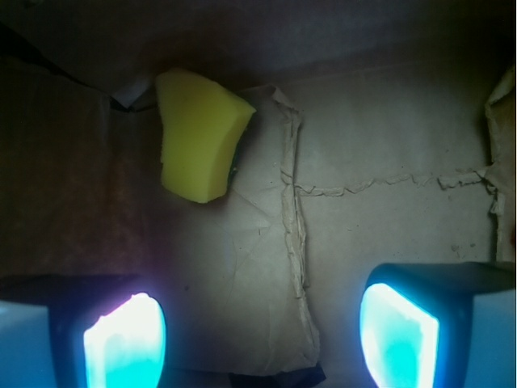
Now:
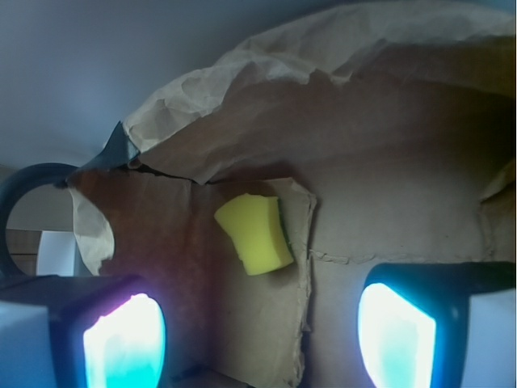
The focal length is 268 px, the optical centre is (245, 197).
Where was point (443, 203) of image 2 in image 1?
[441, 114]
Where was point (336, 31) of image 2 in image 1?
out of view
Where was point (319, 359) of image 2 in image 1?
[322, 316]
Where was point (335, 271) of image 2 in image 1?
[329, 206]
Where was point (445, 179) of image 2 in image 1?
[440, 87]
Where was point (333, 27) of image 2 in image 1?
out of view
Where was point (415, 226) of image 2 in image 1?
[415, 142]
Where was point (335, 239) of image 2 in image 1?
[324, 167]
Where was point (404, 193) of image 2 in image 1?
[398, 105]
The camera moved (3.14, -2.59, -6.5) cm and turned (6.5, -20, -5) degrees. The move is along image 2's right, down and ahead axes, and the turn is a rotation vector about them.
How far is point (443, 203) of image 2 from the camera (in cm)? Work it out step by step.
Same point in image 1: (441, 114)
Lens distortion: too large to triangulate
Depth ≈ 16.8 cm
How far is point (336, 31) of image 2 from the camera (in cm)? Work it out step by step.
Same point in image 1: out of view, so can't triangulate
Depth ≈ 8.7 cm
